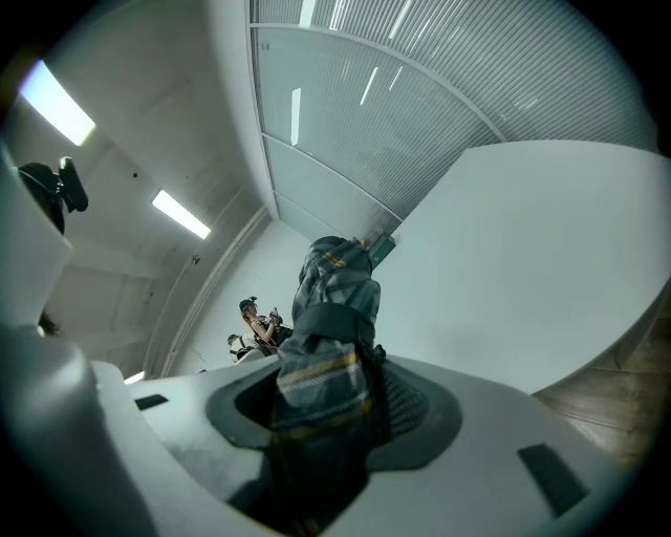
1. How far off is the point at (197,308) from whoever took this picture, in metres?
2.260 metres
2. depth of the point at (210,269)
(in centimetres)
275.1 centimetres
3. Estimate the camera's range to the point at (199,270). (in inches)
105.2 inches
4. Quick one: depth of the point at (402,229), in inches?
33.5 inches
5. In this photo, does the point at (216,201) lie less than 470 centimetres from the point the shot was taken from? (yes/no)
Yes
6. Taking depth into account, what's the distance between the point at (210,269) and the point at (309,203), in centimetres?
246.6 centimetres
